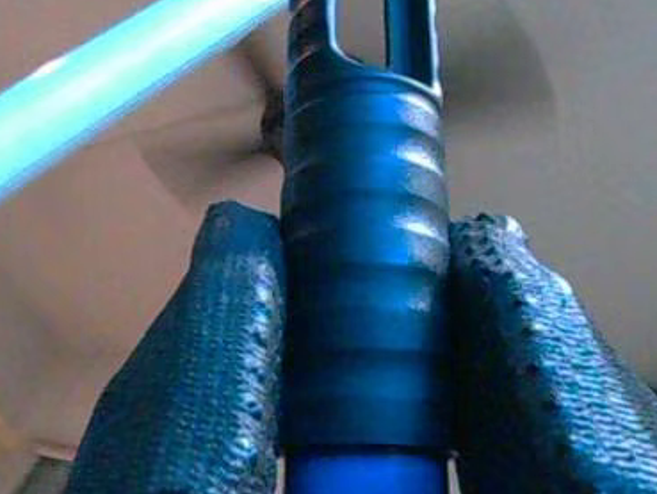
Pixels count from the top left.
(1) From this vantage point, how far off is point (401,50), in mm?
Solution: Estimated at 98mm.
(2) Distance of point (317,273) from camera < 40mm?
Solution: no
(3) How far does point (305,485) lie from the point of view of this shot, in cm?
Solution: I'd say 8.0cm.
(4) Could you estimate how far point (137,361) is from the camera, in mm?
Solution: Roughly 68mm from the viewpoint.
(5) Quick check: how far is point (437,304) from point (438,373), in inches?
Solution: Close to 0.3in.
